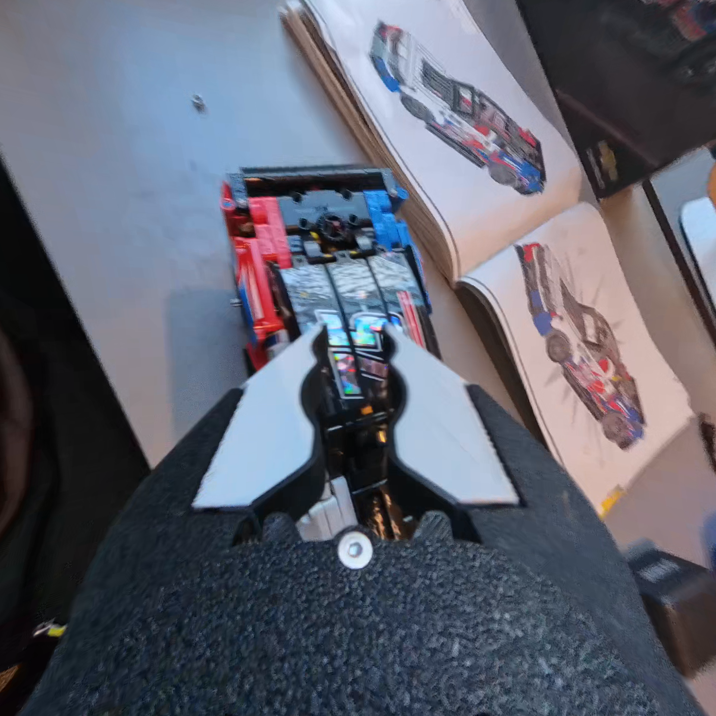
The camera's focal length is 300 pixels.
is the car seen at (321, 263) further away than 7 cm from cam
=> Yes
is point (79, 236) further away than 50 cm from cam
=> No
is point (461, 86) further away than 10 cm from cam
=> Yes
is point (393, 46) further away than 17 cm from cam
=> Yes
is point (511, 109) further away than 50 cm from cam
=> No
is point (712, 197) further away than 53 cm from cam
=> No
